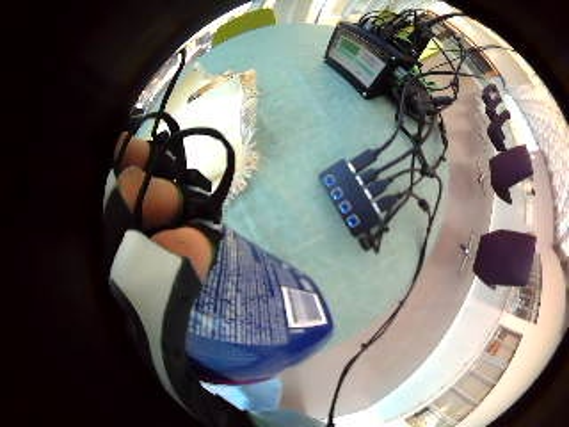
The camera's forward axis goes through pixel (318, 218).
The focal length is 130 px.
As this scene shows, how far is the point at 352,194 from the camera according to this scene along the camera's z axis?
0.485ft

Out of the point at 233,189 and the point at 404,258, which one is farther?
the point at 404,258

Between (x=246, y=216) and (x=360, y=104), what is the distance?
0.24m

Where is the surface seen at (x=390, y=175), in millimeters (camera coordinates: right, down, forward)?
(110, -66, 185)

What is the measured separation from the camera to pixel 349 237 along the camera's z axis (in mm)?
182

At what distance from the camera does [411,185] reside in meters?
0.18

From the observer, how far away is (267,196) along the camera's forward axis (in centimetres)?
16.3

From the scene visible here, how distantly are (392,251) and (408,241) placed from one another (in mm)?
37

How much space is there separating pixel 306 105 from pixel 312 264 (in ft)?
0.74

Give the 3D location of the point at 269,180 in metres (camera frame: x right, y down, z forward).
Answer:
(-0.062, -0.048, 0.161)

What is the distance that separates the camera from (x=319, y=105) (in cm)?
15.9

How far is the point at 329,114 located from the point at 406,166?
14.7 cm

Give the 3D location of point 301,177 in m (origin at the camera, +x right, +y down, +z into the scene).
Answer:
(-0.021, -0.052, 0.166)

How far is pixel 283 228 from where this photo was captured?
0.17m

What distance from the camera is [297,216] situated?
0.17m

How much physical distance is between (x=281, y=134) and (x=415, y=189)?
22.7 cm

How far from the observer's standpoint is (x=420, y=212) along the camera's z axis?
0.20 metres

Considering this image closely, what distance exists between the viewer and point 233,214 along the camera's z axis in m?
0.16
